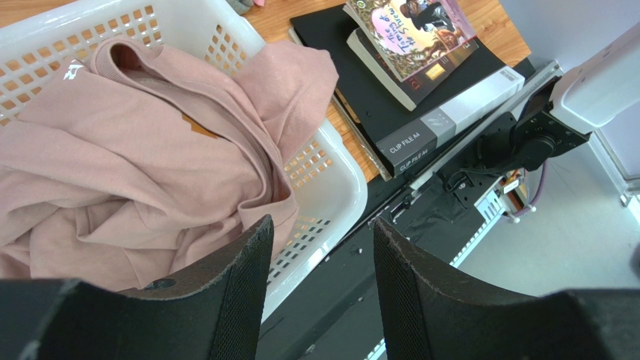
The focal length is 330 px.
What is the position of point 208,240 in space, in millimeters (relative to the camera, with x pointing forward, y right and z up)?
(272, -97, -48)

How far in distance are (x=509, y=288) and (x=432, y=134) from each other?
25.4cm

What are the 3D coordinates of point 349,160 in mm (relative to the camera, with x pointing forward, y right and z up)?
(295, 23, 21)

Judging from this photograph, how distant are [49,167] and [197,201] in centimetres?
9.5

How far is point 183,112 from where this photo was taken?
0.825 feet

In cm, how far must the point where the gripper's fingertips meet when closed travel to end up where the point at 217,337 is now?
8.4

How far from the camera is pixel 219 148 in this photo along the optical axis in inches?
10.07

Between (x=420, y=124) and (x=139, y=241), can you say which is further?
(x=420, y=124)

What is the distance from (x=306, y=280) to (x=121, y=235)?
19.4 centimetres

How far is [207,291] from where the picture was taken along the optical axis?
6.7 cm

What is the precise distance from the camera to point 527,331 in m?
0.041

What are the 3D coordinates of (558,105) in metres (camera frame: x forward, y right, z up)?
(0.355, 0.259, 0.086)

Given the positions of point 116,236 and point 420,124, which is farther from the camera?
point 420,124

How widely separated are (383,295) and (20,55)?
0.285 m

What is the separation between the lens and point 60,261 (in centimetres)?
25.3

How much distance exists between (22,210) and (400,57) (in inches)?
16.65

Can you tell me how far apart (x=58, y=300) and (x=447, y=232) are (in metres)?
0.461

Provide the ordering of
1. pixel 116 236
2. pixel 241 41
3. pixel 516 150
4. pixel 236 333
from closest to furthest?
pixel 236 333 < pixel 116 236 < pixel 241 41 < pixel 516 150

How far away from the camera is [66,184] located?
0.212 meters

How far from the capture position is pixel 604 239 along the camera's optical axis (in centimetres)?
57.7

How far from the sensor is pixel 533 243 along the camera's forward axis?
0.506 meters

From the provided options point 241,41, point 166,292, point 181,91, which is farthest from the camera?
point 241,41

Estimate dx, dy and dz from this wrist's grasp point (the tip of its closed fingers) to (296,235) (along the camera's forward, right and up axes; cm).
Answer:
(15.6, -2.5, -3.0)

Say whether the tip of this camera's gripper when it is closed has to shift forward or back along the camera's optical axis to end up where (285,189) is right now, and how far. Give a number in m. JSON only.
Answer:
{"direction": "forward", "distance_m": 0.127}

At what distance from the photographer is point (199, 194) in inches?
10.12

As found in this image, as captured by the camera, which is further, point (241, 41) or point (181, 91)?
point (241, 41)

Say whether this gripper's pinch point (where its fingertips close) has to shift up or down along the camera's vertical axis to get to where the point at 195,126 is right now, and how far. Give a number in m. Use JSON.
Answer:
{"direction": "up", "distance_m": 0.063}
